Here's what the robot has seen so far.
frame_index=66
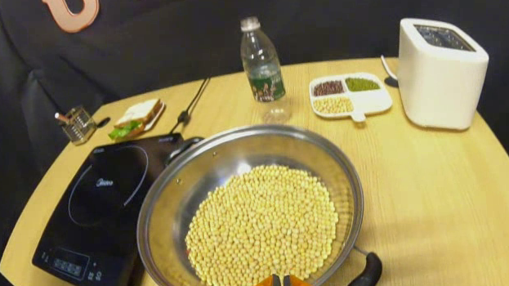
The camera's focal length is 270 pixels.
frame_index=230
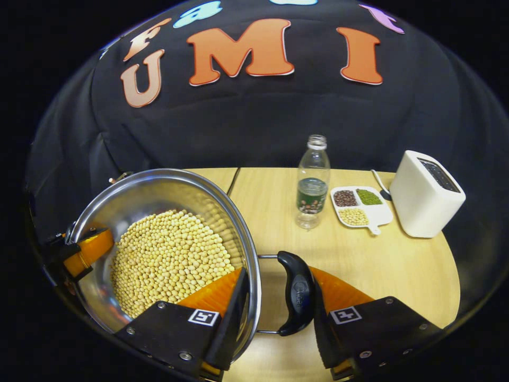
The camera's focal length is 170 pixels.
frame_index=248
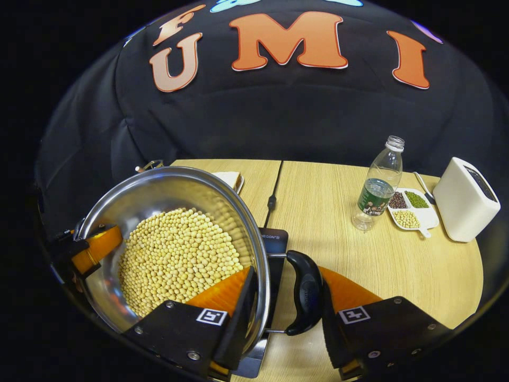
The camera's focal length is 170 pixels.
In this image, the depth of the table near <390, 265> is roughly 21 cm.
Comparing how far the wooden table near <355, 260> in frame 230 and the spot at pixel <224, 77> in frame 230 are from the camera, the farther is the spot at pixel <224, 77> in frame 230.
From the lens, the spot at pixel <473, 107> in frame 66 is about 29 cm away.
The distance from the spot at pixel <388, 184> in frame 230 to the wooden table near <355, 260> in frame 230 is 34 cm.
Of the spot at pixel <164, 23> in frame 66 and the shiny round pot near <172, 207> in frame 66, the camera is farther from the spot at pixel <164, 23> in frame 66.
